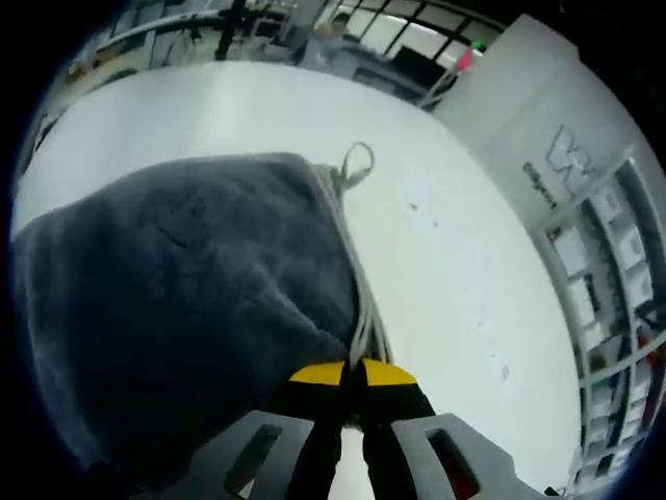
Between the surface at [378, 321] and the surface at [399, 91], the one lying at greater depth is the surface at [399, 91].
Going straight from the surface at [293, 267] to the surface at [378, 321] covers 2.3 inches.
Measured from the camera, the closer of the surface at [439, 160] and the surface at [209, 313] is the surface at [209, 313].
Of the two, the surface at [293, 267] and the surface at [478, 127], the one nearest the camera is the surface at [293, 267].
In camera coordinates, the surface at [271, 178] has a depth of 5.2 inches.
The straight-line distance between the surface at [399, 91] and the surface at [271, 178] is 94.3 inches.
